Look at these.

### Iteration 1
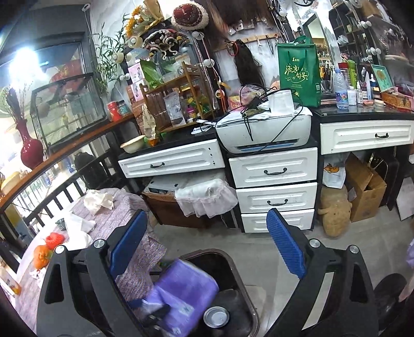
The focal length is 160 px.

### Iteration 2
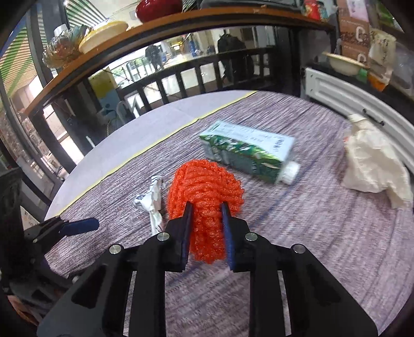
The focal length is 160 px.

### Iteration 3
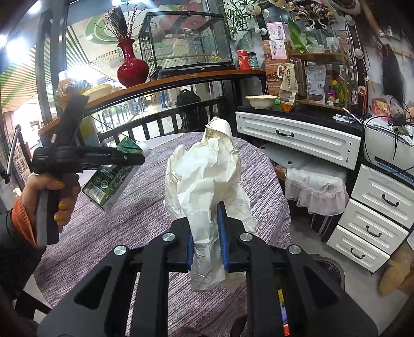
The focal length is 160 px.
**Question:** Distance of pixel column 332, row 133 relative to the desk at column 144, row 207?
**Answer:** ~28.1 inches

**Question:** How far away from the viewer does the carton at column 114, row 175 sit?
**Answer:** ~8.0 inches

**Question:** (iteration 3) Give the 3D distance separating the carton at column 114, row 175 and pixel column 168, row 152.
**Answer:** ~13.7 inches

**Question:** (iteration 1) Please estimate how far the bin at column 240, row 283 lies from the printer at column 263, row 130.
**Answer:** ~20.7 inches

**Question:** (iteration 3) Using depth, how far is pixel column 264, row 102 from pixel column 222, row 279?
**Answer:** ~35.0 inches

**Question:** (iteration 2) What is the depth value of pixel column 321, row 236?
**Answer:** ~4.8 inches

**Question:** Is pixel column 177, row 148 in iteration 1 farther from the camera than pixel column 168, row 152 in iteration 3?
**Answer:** yes

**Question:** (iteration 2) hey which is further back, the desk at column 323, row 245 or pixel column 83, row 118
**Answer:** pixel column 83, row 118

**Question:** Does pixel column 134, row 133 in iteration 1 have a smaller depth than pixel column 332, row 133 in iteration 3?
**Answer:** no

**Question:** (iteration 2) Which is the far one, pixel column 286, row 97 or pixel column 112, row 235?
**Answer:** pixel column 286, row 97

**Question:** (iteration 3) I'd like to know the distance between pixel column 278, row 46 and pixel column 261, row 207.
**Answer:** ~41.4 inches

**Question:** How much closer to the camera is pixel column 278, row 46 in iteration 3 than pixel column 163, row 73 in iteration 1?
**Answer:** 8.2 inches

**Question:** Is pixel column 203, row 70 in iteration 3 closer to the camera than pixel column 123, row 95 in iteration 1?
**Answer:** yes

